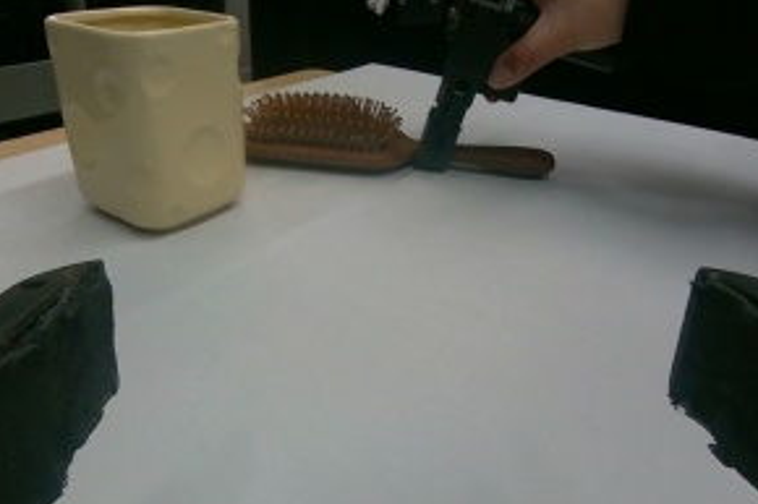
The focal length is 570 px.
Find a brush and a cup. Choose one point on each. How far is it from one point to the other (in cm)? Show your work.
Brush: at (322, 126), depth ≈ 41.0 cm
Cup: at (152, 113), depth ≈ 28.6 cm
Offset in the image plane ≈ 8.5 cm
Depth offset = 41.0 - 28.6 = 12.4 cm
Straight-line distance = √(offset in the image plane² + depth offset²) = √(8.5² + 12.4²) = 15.0 cm
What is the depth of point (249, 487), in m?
0.183
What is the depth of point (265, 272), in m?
0.296
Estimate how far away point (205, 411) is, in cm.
21.1
